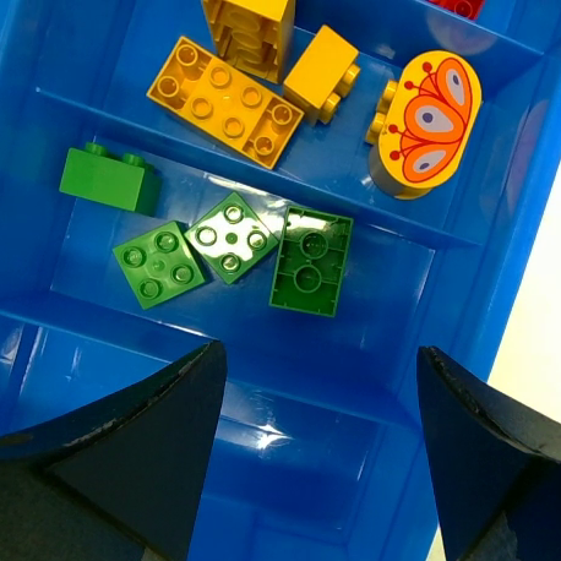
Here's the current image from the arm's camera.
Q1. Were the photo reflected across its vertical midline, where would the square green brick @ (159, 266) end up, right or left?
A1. right

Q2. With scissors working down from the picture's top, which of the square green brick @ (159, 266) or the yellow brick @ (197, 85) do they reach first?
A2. the yellow brick

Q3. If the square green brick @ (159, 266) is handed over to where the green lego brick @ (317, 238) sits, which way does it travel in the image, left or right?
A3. right

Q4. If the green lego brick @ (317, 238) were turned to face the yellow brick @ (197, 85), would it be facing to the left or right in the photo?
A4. left

